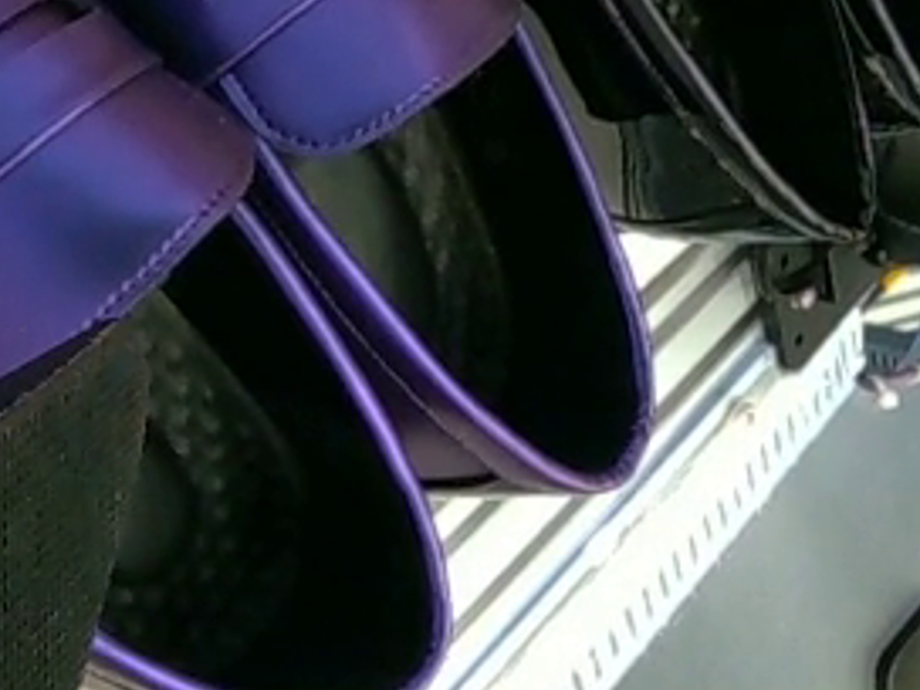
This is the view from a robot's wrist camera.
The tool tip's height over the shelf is 7.3 inches.
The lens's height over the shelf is 11.1 inches.
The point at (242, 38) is 3.2 inches above the shelf.
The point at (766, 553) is 0.0 inches above the shelf.
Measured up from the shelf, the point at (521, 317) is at 2.2 inches.
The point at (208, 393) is 1.6 inches above the shelf.
